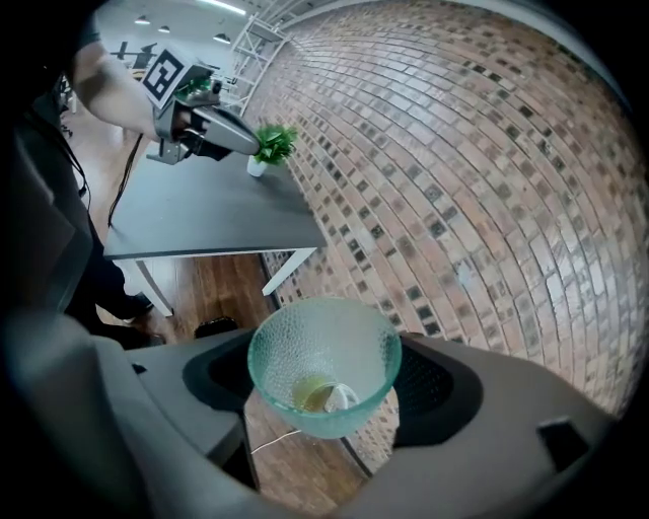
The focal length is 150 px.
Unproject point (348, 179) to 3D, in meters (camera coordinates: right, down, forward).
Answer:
(0.105, -0.332, 0.633)

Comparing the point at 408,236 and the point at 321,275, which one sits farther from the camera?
the point at 321,275

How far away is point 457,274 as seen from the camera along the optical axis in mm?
382

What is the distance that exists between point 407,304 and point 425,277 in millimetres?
120

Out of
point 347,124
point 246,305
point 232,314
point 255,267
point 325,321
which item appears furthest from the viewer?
point 255,267

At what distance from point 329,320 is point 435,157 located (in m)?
0.595

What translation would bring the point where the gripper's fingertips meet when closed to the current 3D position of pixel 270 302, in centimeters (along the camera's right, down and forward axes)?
(-43.1, 33.2, 105.9)

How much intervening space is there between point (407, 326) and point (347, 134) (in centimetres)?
86.7

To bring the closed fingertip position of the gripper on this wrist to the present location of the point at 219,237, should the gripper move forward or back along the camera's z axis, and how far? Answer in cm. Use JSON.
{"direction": "forward", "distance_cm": 30.4}

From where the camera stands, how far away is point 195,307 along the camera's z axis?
2.648 feet

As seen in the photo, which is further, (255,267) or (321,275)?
(255,267)

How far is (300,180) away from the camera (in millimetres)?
854

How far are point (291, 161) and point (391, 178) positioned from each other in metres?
0.702

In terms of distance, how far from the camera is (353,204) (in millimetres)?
627

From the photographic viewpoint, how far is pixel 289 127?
2.985ft

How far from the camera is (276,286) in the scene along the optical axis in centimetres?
108.8

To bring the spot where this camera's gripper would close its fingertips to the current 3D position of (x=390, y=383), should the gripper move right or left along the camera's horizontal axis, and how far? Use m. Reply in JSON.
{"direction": "right", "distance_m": 0.037}

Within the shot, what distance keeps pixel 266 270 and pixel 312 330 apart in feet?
4.237

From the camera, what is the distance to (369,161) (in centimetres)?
55.4

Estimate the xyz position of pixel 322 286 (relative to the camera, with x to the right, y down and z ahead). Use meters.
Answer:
(-0.008, 0.164, 0.784)

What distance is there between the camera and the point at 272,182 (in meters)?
0.733

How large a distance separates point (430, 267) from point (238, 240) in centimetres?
62.5

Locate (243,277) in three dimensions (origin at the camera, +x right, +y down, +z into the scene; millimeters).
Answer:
(-649, 180, 1141)

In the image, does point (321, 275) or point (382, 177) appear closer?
point (382, 177)

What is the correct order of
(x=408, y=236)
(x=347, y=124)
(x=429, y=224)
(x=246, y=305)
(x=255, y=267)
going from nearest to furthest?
(x=429, y=224) < (x=408, y=236) < (x=347, y=124) < (x=246, y=305) < (x=255, y=267)

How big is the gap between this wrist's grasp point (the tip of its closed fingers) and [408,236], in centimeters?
49.4

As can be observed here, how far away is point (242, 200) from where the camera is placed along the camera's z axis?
0.548 m
